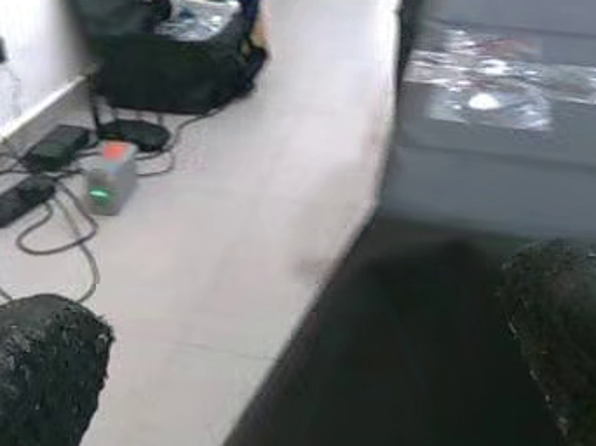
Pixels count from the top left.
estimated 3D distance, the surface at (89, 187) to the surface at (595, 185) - 126.8 centimeters.
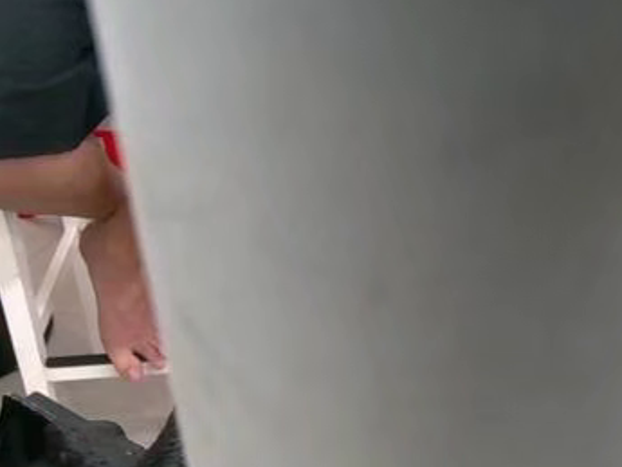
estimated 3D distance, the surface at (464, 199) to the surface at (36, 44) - 75.5 centimeters.
